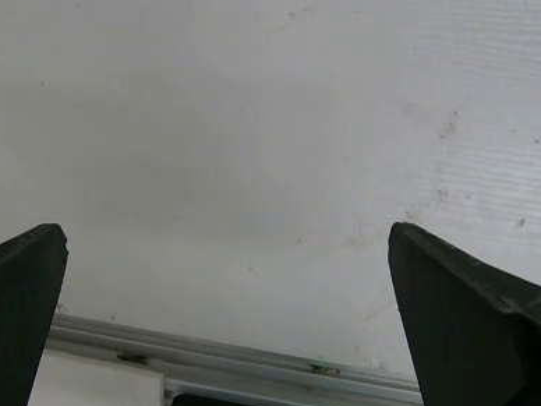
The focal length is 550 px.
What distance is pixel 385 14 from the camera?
0.830ft

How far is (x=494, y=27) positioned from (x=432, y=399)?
19.0 centimetres

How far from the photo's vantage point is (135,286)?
1.138 feet

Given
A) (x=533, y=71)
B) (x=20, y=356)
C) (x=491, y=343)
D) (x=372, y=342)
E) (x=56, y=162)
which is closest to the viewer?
(x=491, y=343)

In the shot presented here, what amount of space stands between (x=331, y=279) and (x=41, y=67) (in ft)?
0.666

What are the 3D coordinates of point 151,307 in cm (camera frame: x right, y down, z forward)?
(-7.7, 6.7, 35.3)

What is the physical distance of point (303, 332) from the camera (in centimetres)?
34.3

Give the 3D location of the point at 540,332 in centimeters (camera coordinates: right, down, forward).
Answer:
(3.7, 1.8, 7.8)

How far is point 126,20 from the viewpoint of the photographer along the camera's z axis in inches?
10.70

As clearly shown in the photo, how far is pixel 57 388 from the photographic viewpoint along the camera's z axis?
1.296 feet

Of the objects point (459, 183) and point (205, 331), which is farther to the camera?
point (205, 331)

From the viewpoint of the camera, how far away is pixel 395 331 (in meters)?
0.332

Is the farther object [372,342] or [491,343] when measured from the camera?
[372,342]

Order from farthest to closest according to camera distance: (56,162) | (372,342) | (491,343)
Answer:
1. (372,342)
2. (56,162)
3. (491,343)

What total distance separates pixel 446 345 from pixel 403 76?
0.180 meters

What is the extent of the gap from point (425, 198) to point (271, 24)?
121 millimetres

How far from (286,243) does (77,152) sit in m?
0.132

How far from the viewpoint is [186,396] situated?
384mm

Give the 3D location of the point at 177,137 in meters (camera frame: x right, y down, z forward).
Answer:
(-0.051, -0.036, 0.297)

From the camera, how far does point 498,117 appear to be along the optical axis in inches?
10.52

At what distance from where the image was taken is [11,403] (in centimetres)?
11.7

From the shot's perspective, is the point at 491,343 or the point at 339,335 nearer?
the point at 491,343

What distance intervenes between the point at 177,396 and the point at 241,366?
5.9 centimetres
